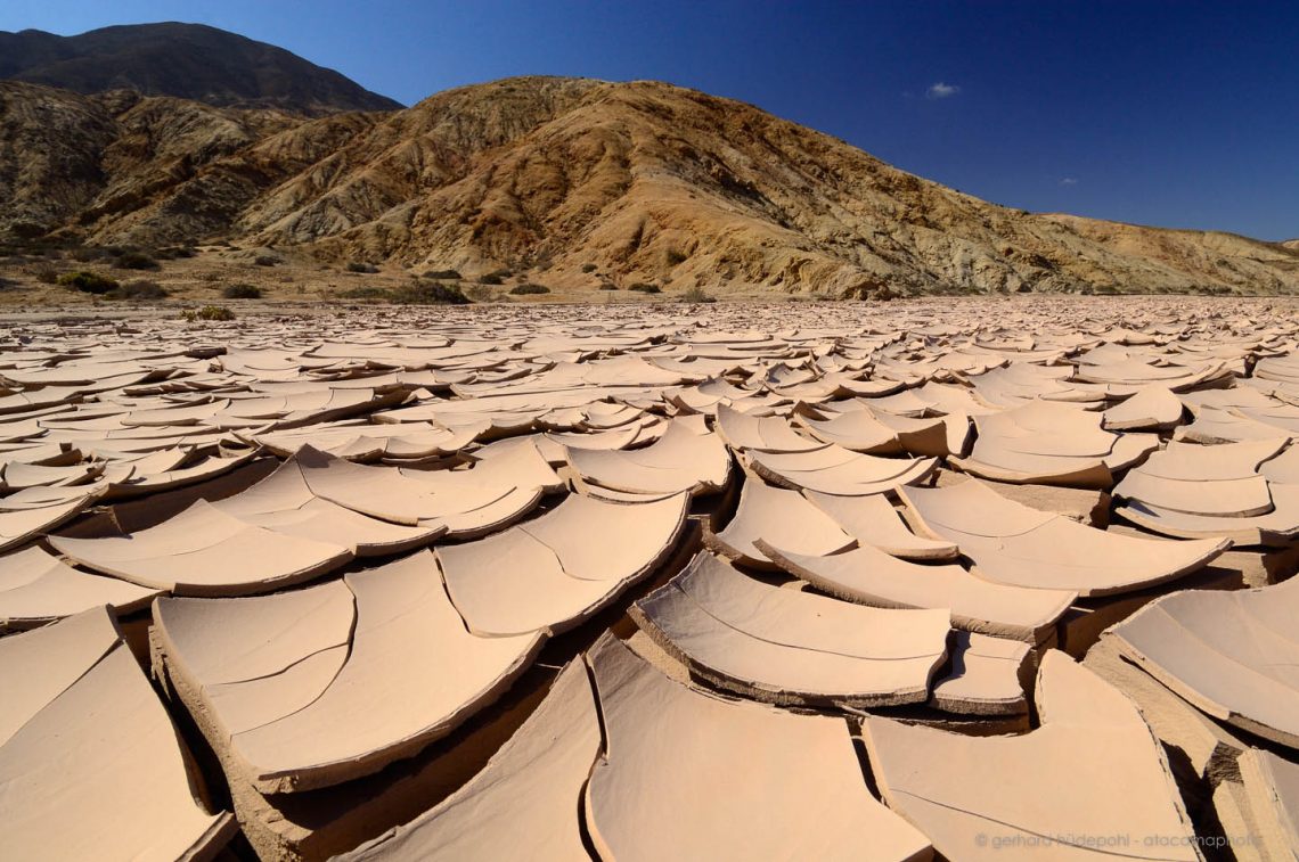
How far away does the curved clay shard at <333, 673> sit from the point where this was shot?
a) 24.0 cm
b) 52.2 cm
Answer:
b
